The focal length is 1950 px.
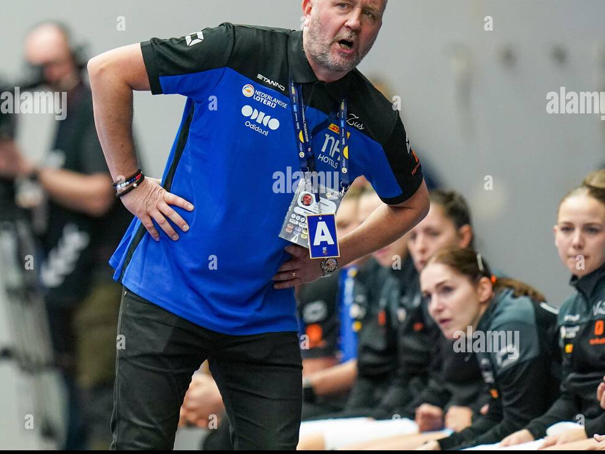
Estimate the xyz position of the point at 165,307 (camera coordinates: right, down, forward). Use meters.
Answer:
(-0.31, 0.18, 4.37)

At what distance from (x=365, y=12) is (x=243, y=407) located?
3.09 feet

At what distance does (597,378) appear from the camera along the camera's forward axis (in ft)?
21.4

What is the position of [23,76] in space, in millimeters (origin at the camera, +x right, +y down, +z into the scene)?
(-1217, -655, 8513)

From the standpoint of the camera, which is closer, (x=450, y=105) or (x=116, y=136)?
(x=116, y=136)

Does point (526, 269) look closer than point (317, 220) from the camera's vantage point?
No

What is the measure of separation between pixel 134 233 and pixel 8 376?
408 centimetres

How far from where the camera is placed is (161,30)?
838 centimetres

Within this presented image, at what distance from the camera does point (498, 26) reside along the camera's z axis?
26.7ft

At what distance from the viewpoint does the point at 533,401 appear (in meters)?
6.83

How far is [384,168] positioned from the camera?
4.71 meters

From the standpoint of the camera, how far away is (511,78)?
816cm

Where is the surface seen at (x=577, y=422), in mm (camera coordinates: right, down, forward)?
(923, 655, 6547)

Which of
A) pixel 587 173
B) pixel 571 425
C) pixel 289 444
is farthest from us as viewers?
pixel 587 173

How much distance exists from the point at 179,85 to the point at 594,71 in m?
3.97

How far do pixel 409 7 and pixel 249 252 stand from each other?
397cm

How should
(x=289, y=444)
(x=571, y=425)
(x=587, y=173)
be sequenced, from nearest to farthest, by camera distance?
(x=289, y=444), (x=571, y=425), (x=587, y=173)

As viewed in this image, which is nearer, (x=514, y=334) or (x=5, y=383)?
(x=514, y=334)

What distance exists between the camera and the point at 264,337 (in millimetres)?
4483

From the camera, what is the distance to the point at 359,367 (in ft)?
27.5

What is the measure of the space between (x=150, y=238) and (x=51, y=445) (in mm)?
4184

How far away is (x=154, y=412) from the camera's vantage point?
4324mm
